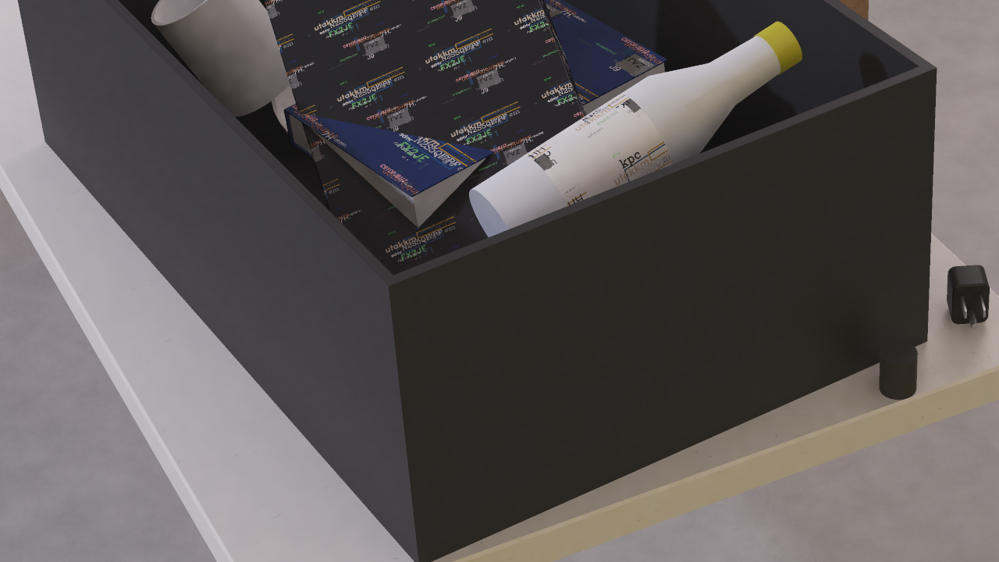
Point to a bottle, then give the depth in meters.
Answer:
(632, 133), 1.726 meters

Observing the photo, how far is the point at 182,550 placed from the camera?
268.8 cm

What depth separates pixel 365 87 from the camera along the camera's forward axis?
186.5 centimetres

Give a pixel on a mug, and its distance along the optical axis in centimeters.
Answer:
[226, 49], 203.4 centimeters

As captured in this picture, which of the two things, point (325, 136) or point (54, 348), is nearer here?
point (325, 136)

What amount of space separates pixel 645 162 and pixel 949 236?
1357 mm

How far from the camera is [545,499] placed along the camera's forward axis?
1.762 m

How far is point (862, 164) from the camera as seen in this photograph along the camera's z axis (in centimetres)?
176.2

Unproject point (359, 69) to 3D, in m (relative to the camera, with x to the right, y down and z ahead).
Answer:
(-0.095, -0.144, 1.874)

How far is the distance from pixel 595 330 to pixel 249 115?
0.548 m

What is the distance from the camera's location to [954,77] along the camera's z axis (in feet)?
10.773

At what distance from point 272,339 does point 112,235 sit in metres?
0.269

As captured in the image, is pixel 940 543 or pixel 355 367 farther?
pixel 940 543

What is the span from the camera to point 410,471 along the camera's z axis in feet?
5.534

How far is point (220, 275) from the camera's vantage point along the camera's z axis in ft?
6.174

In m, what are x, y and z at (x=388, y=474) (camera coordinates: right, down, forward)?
(-0.070, 0.121, 1.722)

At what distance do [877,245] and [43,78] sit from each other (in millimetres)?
676

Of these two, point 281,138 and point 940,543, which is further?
point 940,543

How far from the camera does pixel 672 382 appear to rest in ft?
5.808
